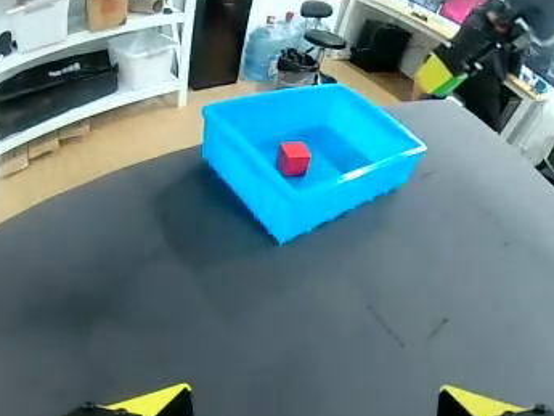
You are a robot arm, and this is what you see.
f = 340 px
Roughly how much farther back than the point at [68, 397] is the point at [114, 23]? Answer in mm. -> ~1013mm
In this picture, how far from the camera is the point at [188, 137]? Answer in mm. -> ~1641mm
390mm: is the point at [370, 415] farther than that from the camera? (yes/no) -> No
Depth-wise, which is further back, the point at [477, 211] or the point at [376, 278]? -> The point at [477, 211]
